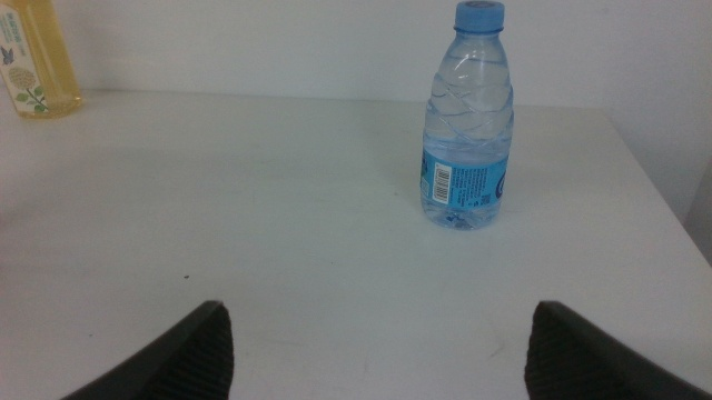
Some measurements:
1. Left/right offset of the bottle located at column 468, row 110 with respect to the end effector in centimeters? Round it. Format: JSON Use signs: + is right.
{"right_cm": 7}
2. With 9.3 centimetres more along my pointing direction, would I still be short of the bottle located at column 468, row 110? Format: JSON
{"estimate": true}
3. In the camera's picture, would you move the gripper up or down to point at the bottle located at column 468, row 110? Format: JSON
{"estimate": "up"}
